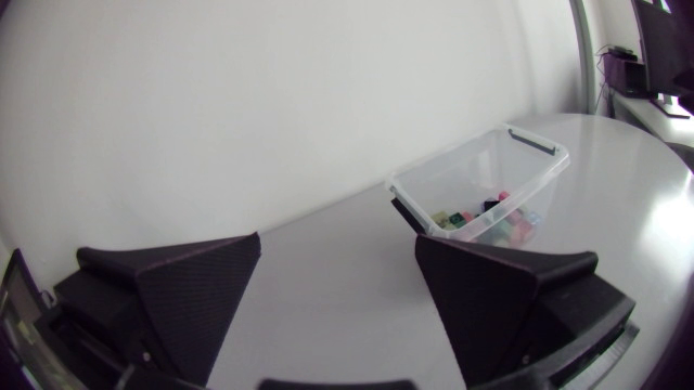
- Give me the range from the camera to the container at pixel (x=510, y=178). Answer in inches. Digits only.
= 16.6
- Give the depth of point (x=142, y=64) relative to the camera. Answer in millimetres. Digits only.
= 446
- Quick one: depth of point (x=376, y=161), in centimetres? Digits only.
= 70.5
